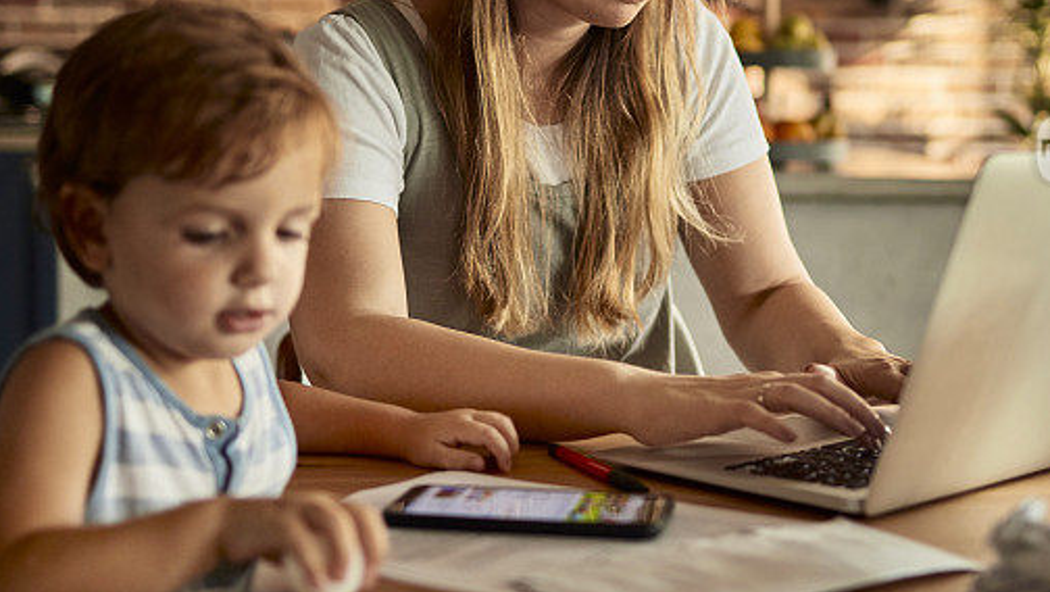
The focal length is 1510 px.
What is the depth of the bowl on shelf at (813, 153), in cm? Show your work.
Opposite edges: (768, 155), (846, 155)
Actual span across the view ≈ 19.7 cm
Apparent span = 846 - 768 = 78 px
Distance = focal length × actual span / apparent span = 1510 × 19.7 / 78 = 381.4 cm
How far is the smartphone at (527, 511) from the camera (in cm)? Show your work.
Opposite edges: (388, 504), (671, 516)
Actual span across the view ≈ 17.2 cm
Apparent span = √((671 - 388)² + (516 - 504)²) = 283 px
Distance = focal length × actual span / apparent span = 1510 × 17.2 / 283 = 91.8 cm
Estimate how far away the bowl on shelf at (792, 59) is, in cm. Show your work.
Opposite edges: (740, 59), (834, 60)
Actual span across the view ≈ 24.1 cm
Apparent span = √((834 - 740)² + (60 - 59)²) = 94 px
Distance = focal length × actual span / apparent span = 1510 × 24.1 / 94 = 387.1 cm
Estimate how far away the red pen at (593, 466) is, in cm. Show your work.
Opposite edges: (549, 450), (650, 492)
Actual span across the view ≈ 7.9 cm
Apparent span = √((650 - 549)² + (492 - 450)²) = 109 px
Distance = focal length × actual span / apparent span = 1510 × 7.9 / 109 = 109.4 cm
